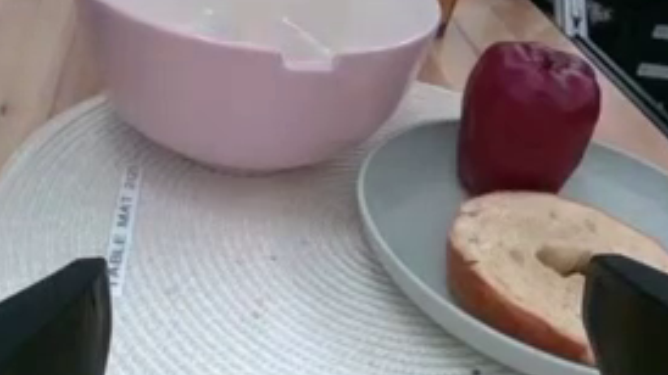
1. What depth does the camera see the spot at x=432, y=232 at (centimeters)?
38.9 centimeters.
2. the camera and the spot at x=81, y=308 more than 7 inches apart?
No.
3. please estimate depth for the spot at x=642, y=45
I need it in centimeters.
84.4 centimeters.
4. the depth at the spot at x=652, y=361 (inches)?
3.7 inches.
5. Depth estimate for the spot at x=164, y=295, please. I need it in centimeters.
31.9 centimeters.
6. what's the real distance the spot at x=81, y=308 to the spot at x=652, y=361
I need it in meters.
0.066 meters.
